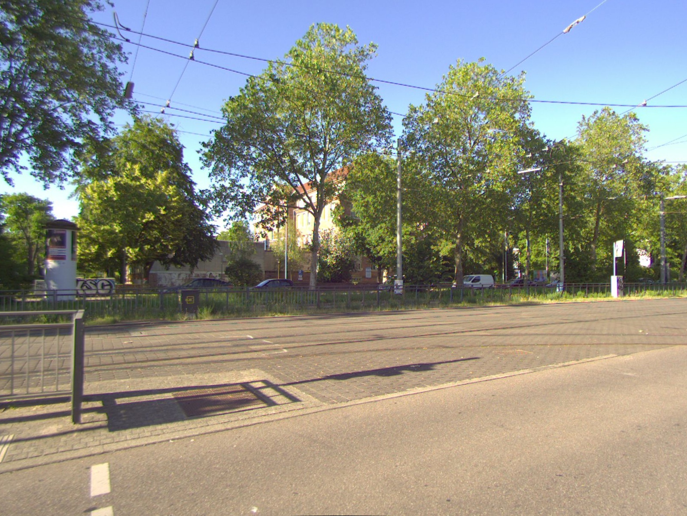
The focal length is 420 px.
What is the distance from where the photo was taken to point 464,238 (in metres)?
52.3

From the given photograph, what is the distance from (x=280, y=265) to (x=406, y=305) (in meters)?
58.7

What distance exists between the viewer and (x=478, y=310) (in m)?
15.5

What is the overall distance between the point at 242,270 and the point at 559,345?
3436 centimetres

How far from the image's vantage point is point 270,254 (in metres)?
72.7

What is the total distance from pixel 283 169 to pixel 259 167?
4.16 meters

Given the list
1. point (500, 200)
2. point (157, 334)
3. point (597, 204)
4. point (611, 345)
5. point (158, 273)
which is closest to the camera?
point (611, 345)

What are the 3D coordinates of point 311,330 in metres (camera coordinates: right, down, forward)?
(-0.73, 1.59, 9.68)

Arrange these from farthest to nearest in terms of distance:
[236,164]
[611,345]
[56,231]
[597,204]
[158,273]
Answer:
[158,273] → [597,204] → [236,164] → [56,231] → [611,345]

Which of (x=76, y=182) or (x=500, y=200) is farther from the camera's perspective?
(x=76, y=182)

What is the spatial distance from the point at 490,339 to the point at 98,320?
9786mm

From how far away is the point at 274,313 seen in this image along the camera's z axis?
534 inches

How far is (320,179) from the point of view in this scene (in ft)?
98.1

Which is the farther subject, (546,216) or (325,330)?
(546,216)

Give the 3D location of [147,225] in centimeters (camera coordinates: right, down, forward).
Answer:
(-1676, -261, 3600)

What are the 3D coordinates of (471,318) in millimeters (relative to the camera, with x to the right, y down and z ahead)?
(3708, 1705, 12294)

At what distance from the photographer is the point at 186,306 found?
13.1 metres

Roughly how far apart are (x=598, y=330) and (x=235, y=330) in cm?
872

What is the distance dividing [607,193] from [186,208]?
40.1 meters

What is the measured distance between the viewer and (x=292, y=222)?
7031cm

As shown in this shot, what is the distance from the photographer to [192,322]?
1146 centimetres

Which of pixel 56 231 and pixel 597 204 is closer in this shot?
pixel 56 231

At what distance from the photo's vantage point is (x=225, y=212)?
93.7ft
